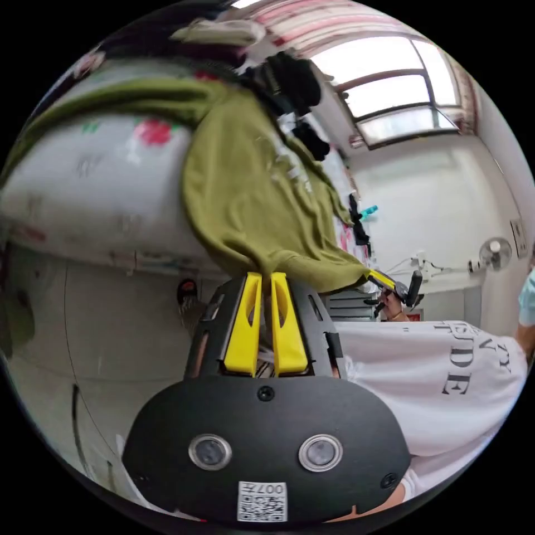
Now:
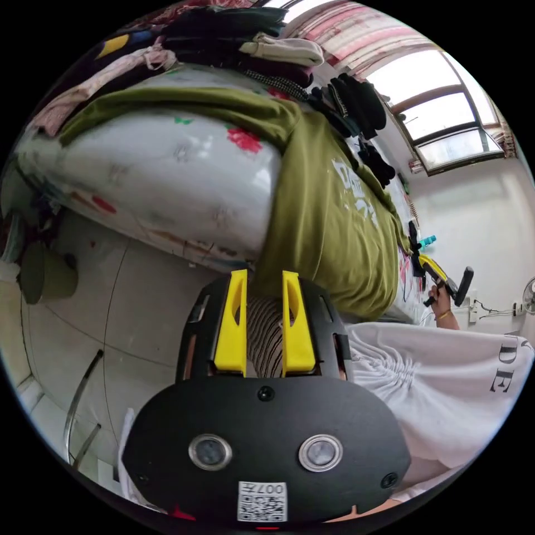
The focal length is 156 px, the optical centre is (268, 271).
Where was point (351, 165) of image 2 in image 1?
[280, 140]
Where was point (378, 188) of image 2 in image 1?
[309, 161]
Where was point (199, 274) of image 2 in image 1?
[142, 281]
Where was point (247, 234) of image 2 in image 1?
[156, 237]
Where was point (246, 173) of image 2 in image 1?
[150, 170]
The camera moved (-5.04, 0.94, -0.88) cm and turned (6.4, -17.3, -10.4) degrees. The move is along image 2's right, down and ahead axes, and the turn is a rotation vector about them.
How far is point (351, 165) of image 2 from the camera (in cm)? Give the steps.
In image 1: (280, 140)
Lens distortion: too large to triangulate
Depth by eye ~ 42.5 cm
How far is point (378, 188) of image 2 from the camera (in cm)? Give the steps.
In image 1: (309, 161)
Lens distortion: too large to triangulate
Depth by eye ~ 46.9 cm
